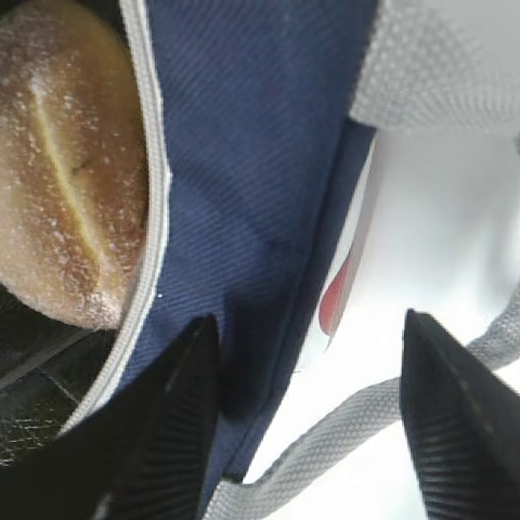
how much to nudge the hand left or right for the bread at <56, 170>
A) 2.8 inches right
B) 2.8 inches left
B) 2.8 inches left
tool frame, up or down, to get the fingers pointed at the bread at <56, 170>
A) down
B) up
B) up
